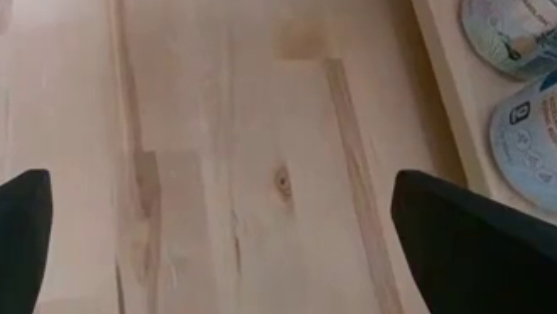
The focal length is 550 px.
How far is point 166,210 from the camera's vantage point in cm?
25.2

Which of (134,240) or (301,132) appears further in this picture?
(301,132)

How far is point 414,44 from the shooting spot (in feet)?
1.081

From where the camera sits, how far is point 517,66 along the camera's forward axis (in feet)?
0.884

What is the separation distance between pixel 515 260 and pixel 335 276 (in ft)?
0.634

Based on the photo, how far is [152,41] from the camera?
0.276m

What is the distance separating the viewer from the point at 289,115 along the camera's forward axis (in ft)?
0.947

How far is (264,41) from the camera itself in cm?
29.8

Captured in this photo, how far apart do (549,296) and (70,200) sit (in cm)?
20.6

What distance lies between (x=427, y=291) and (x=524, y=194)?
0.171 meters

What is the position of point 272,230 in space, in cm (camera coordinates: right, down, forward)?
(-0.4, 3.4, 26.7)

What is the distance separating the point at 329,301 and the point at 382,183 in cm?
6.7

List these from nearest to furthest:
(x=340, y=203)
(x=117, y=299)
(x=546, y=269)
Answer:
(x=546, y=269), (x=117, y=299), (x=340, y=203)

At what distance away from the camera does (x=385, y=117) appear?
0.307 metres

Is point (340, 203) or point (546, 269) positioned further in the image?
point (340, 203)

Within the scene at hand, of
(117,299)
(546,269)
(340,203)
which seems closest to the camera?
(546,269)

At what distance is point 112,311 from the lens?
0.231m

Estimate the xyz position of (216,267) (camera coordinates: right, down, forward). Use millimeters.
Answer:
(-29, 50, 252)

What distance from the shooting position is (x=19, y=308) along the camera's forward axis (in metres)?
0.085

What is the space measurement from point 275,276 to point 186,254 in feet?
0.140

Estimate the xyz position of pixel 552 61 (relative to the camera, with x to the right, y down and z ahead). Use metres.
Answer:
(0.118, -0.043, 0.260)

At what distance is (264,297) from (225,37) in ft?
0.436
